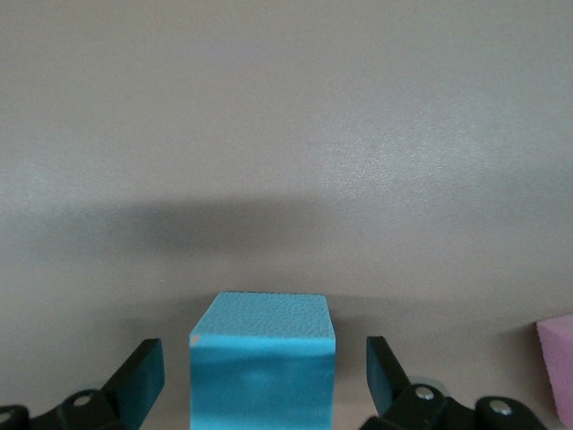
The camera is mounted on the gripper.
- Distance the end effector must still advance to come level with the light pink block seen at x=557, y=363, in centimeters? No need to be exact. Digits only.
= 1
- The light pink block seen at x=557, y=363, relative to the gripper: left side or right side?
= right
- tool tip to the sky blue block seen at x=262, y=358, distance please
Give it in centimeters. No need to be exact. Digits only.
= 3
